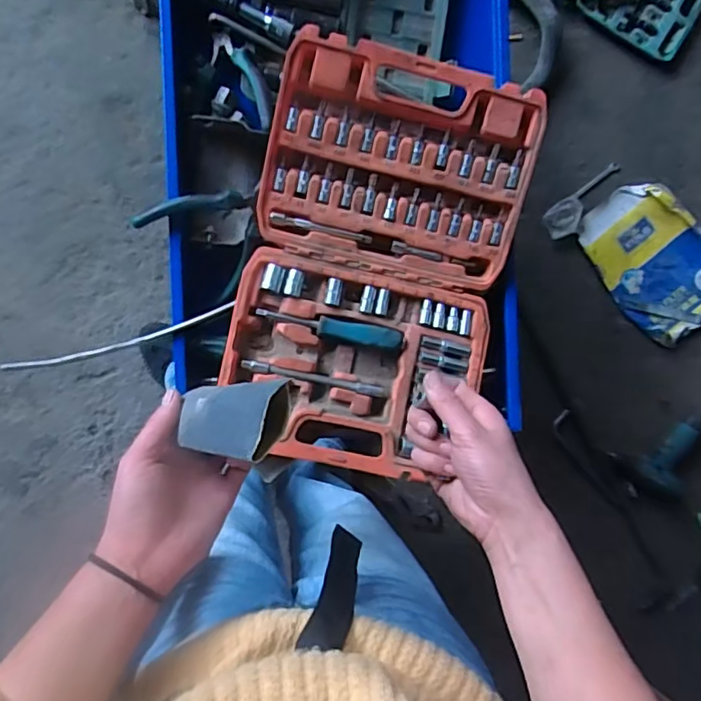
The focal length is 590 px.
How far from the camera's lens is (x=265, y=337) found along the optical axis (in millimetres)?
577

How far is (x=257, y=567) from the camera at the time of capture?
2.032 feet

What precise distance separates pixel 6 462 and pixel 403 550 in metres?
0.973

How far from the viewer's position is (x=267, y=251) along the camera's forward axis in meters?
0.558

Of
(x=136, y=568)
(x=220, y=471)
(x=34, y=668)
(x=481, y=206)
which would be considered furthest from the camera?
(x=481, y=206)

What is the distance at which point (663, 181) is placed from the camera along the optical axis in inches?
47.54

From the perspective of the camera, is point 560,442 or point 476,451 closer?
point 476,451

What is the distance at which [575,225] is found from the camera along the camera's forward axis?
122.2 centimetres

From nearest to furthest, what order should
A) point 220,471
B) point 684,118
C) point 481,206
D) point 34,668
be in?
point 34,668 → point 220,471 → point 481,206 → point 684,118

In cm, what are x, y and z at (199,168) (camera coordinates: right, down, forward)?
(-15.4, -18.5, 60.1)

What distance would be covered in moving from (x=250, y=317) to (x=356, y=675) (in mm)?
337

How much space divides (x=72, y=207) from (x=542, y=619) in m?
1.222

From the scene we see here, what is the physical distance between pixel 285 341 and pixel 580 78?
96.8cm

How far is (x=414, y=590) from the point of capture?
0.576 m

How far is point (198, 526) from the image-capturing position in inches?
16.32

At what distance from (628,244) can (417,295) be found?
0.854m

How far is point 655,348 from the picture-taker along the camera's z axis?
49.42 inches

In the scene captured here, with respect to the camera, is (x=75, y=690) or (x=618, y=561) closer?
(x=75, y=690)

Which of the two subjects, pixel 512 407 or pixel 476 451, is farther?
pixel 512 407

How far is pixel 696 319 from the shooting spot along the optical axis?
1.241 m

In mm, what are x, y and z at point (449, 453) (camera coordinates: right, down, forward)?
(73, 76, 436)

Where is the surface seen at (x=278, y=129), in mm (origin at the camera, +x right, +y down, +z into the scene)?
(-66, -201, 537)

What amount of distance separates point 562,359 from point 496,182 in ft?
2.563
